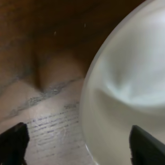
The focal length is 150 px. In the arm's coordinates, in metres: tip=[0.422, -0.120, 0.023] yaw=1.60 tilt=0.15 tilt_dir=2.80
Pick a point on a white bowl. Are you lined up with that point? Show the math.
White bowl: at (151, 82)
Where the gripper would land: (74, 111)
Error right in the picture ≈ 0.059 m
Error up in the picture ≈ 0.028 m
Picture right, in the arm's axes = (cos(yaw), sin(yaw)) = (cos(1.60), sin(1.60)) = (-0.029, 1.000)
Picture up, in the arm's axes = (-sin(yaw), cos(yaw)) = (-1.000, -0.029)
Move = error right × picture right + error up × picture up = 0.059 × (-0.029, 1.000) + 0.028 × (-1.000, -0.029) = (-0.030, 0.058) m
Goal = tip + move = (0.422, -0.120) + (-0.030, 0.058) = (0.392, -0.062) m
Distance to move = √((-0.030)² + 0.058²) = 0.065 m
Lined up (within 0.02 m)? 0.065 ≥ 0.02, so no
